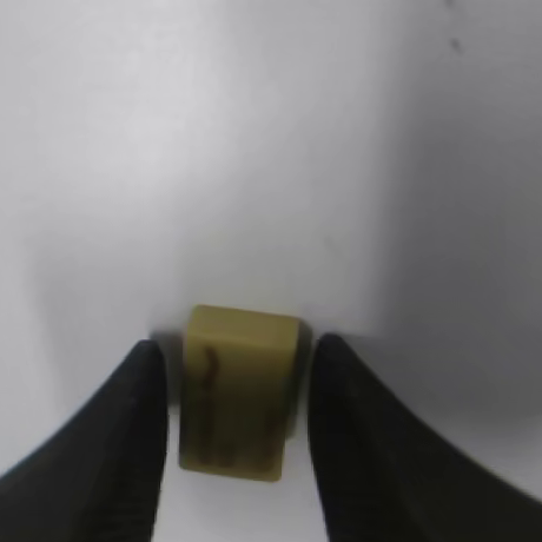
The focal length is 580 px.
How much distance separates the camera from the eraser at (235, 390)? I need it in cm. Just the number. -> 10.5
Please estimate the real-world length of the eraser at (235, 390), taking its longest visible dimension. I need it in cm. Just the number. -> 3.2
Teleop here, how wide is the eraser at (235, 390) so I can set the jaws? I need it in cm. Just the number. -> 2.0
